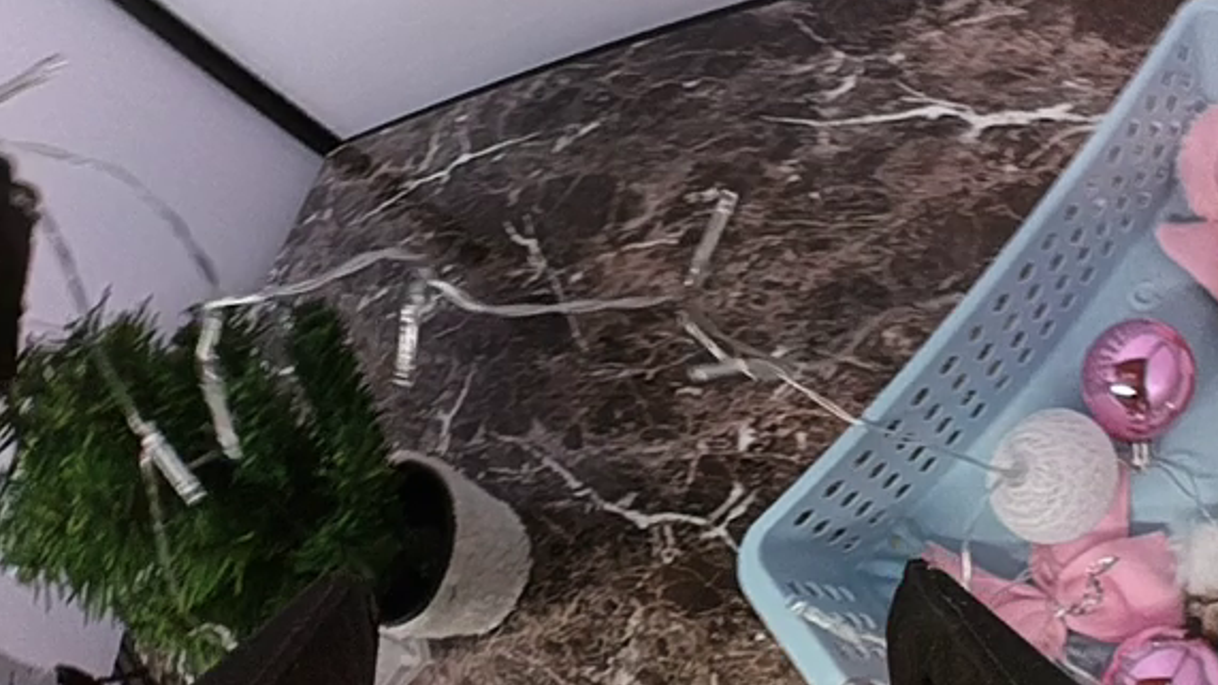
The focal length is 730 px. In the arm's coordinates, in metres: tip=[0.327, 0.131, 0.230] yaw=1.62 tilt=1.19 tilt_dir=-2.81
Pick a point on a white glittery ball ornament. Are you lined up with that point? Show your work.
White glittery ball ornament: at (1054, 496)
Going straight down, the gripper lands at: (950, 661)
Offset right in the picture ~ 0.054 m
Offset up in the picture ~ 0.046 m
Picture right, in the arm's axes = (cos(yaw), sin(yaw)) = (cos(1.62), sin(1.62)) = (-0.049, 0.999)
Picture up, in the arm's axes = (-sin(yaw), cos(yaw)) = (-0.999, -0.049)
Move = offset right * picture right + offset up * picture up = 0.054 * (-0.049, 0.999) + 0.046 * (-0.999, -0.049) = (-0.049, 0.052) m
Target = tip + move = (0.327, 0.131) + (-0.049, 0.052) = (0.278, 0.183) m
Distance to move = sqrt((-0.049)**2 + 0.052**2) = 0.071 m
Lined up (within 0.02 m)? 0.071 >= 0.02, so no
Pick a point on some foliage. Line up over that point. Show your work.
Foliage: at (310, 506)
Going straight down, the gripper lands at: (950, 661)
Offset right in the picture ~ -0.198 m
Offset up in the picture ~ 0.061 m
Picture right, in the arm's axes = (cos(yaw), sin(yaw)) = (cos(1.62), sin(1.62)) = (-0.049, 0.999)
Picture up, in the arm's axes = (-sin(yaw), cos(yaw)) = (-0.999, -0.049)
Move = offset right * picture right + offset up * picture up = -0.198 * (-0.049, 0.999) + 0.061 * (-0.999, -0.049) = (-0.051, -0.201) m
Target = tip + move = (0.327, 0.131) + (-0.051, -0.201) = (0.276, -0.070) m
Distance to move = sqrt((-0.051)**2 + (-0.201)**2) = 0.207 m
Lined up before the move (within 0.02 m)? 0.207 >= 0.02, so no
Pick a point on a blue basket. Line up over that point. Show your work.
Blue basket: at (1082, 267)
Going straight down, the gripper lands at: (950, 661)
Offset right in the picture ~ 0.092 m
Offset up in the picture ~ 0.135 m
Picture right, in the arm's axes = (cos(yaw), sin(yaw)) = (cos(1.62), sin(1.62)) = (-0.049, 0.999)
Picture up, in the arm's axes = (-sin(yaw), cos(yaw)) = (-0.999, -0.049)
Move = offset right * picture right + offset up * picture up = 0.092 * (-0.049, 0.999) + 0.135 * (-0.999, -0.049) = (-0.139, 0.085) m
Target = tip + move = (0.327, 0.131) + (-0.139, 0.085) = (0.188, 0.216) m
Distance to move = sqrt((-0.139)**2 + 0.085**2) = 0.163 m
Lined up before the move (within 0.02 m)? 0.163 >= 0.02, so no
